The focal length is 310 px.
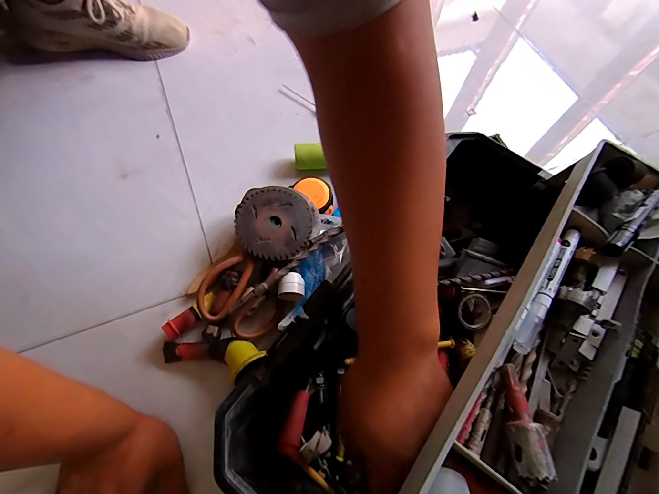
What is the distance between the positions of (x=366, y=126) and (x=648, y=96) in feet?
2.912

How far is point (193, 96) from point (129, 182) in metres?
0.213

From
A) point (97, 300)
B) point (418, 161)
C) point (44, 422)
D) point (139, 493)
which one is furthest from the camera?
point (97, 300)

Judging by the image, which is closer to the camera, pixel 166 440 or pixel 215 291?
pixel 166 440

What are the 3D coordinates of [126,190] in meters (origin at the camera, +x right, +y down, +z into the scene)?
(-0.327, -0.090, 0.495)

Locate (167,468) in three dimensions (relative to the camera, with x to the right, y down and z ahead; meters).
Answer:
(-0.175, 0.238, 0.330)

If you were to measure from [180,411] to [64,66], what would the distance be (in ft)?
2.169

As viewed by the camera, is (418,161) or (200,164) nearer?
(418,161)

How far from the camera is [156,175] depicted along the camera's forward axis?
509 mm

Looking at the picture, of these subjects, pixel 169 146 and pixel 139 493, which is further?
pixel 169 146

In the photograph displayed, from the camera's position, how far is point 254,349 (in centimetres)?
38.4

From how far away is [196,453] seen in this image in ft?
1.204

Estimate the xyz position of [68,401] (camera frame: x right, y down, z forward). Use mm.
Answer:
(-232, 138, 273)

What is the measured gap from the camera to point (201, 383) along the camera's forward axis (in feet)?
1.306

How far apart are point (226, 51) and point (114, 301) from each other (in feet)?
1.749

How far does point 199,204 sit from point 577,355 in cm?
50.1

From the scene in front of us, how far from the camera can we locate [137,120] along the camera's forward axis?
552mm

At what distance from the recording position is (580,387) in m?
0.237

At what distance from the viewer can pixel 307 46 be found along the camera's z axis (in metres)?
0.210

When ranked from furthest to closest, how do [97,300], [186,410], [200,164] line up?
[200,164] → [97,300] → [186,410]

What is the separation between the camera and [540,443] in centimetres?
19.8

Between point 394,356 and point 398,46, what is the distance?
8.36 inches

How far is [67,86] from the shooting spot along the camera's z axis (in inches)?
22.23
